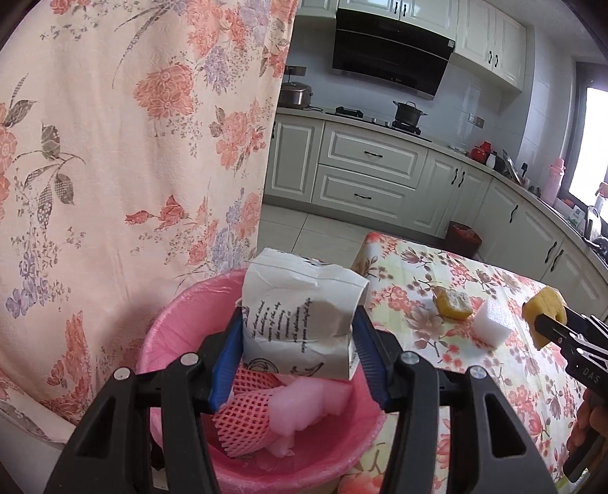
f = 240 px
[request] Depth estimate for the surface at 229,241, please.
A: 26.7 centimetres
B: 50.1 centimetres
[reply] B: 50.1 centimetres
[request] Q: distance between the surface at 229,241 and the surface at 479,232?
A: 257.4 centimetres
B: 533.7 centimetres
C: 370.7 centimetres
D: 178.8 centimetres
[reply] D: 178.8 centimetres
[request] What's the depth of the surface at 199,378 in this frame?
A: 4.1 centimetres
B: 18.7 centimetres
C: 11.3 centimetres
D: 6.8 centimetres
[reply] D: 6.8 centimetres
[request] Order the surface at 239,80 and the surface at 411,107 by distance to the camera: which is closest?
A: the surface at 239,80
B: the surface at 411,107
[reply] A: the surface at 239,80
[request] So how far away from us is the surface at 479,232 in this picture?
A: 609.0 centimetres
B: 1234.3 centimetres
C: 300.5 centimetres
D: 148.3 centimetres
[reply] D: 148.3 centimetres
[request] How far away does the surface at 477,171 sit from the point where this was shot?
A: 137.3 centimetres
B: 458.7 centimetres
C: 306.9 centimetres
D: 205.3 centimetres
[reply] A: 137.3 centimetres
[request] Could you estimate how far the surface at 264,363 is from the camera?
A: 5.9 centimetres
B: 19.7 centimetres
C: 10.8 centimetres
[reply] C: 10.8 centimetres
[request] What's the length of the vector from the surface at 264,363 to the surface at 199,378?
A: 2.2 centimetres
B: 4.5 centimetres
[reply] B: 4.5 centimetres
